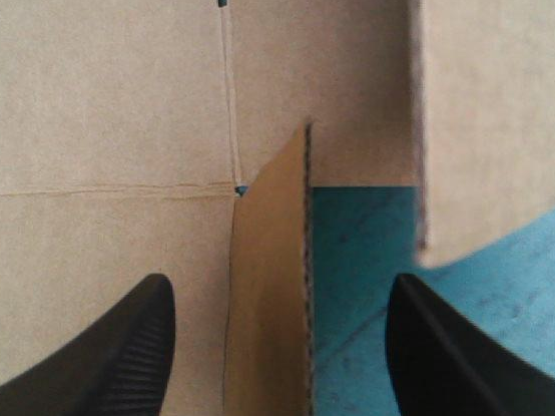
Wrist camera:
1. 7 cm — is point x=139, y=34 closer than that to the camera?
No
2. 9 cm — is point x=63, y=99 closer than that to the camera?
No
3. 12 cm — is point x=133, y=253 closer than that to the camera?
No
